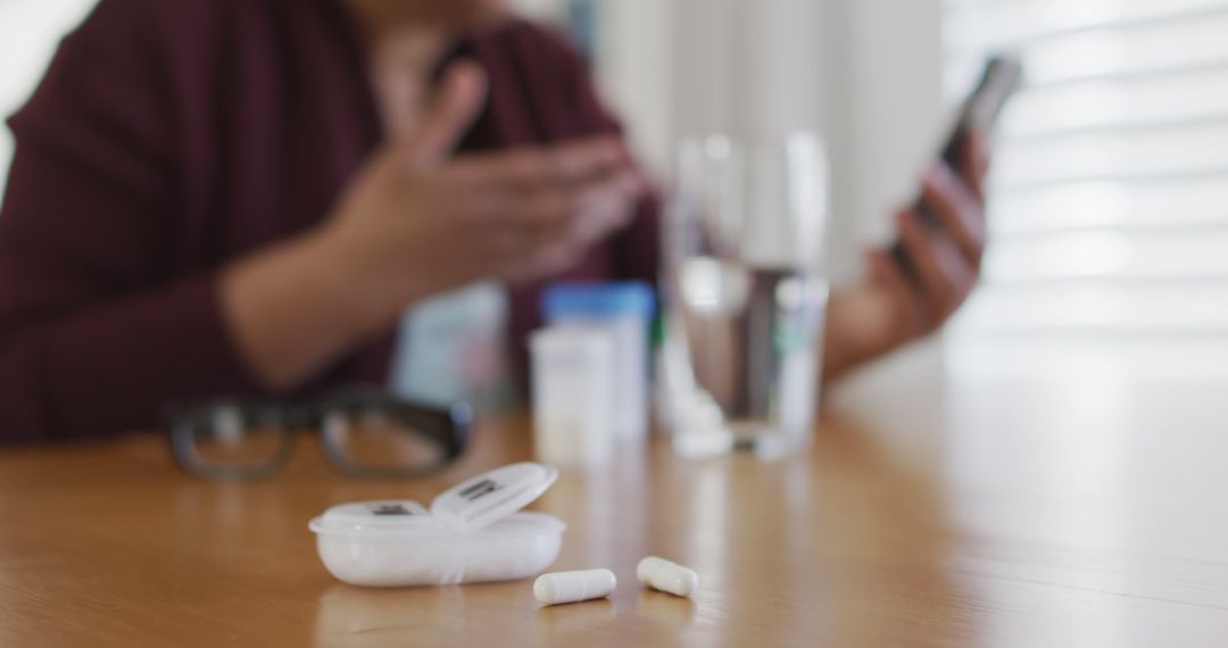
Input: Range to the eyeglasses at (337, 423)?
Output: That's 29.9 in.
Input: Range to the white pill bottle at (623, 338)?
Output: That's 32.1 in.
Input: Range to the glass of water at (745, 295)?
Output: That's 29.4 in.
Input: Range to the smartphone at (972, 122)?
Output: That's 34.1 in.
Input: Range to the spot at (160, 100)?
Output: That's 39.1 in.
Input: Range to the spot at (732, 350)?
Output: That's 29.5 in.
